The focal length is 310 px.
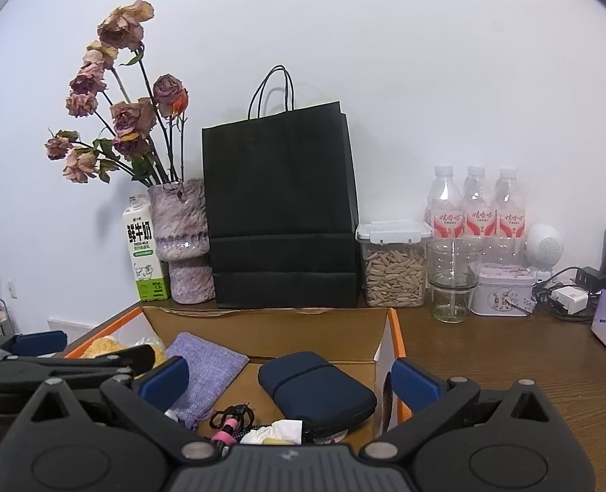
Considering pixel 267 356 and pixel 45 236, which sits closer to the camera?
pixel 267 356

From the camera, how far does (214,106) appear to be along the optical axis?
0.602m

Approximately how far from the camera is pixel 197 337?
0.369 metres

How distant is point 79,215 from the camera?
0.786 meters

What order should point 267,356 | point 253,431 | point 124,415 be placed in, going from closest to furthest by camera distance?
point 124,415, point 253,431, point 267,356

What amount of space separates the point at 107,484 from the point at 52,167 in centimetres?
115.2

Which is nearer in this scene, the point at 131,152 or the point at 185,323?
the point at 185,323

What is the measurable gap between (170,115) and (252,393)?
0.447 meters

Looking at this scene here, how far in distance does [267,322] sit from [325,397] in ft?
0.474

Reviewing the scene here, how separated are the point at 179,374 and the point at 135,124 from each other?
468 mm

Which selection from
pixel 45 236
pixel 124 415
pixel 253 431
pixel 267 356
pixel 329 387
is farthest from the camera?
pixel 45 236

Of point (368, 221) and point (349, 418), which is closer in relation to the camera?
point (349, 418)

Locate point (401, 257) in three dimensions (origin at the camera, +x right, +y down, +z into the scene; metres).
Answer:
(0.151, 0.015, 0.465)

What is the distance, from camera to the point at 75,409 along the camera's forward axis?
2.15 inches

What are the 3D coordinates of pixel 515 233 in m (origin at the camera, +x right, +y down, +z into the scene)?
(0.372, -0.034, 0.456)

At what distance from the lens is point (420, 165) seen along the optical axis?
0.531 meters

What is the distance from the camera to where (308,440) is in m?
0.190

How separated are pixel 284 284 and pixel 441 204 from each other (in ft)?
0.988

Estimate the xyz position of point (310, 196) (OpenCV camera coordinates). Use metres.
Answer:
(0.012, -0.077, 0.481)

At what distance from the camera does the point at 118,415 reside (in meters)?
0.062

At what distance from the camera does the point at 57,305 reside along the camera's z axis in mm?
931

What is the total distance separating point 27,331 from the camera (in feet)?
3.580

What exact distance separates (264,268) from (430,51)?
0.514 meters
